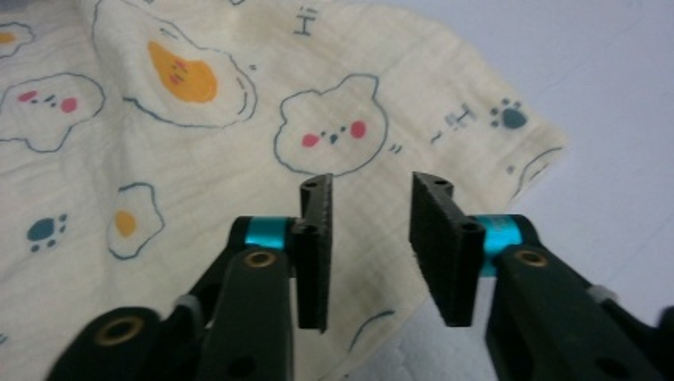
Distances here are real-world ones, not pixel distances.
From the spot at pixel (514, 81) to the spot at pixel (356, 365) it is 15.0 cm.
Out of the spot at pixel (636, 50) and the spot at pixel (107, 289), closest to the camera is the spot at pixel (107, 289).
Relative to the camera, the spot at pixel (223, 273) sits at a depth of 7.1 cm.
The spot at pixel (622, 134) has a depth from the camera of 15.5 cm.
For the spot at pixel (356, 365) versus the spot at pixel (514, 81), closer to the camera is the spot at pixel (356, 365).
